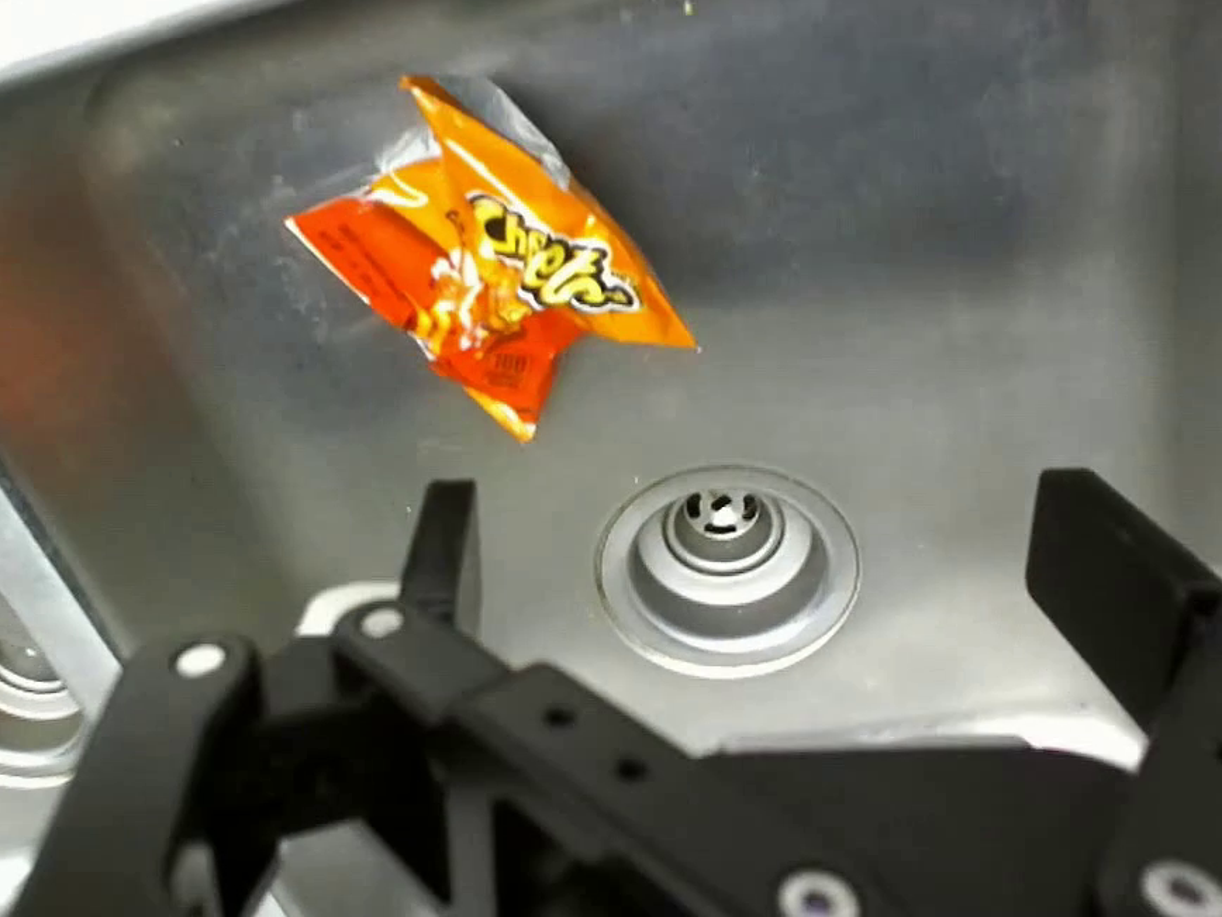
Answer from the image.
Operator: Cropping in from just one edge, from which edge, top or bottom, would the packet at 486,257 survive longer than the round drain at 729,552?
Robot: Bottom
Operator: Which direction, left or right, must x grow across the image so that the packet at 486,257 gets a smaller x than the round drain?
Robot: Right
Operator: If a cover slid in from the right edge of the image, would the round drain be hidden before or after the packet at 486,257?
Robot: Before
Operator: Which of the packet at 486,257 or the round drain would a wiper moving downward from the image's top border reach sooner?
Robot: The packet
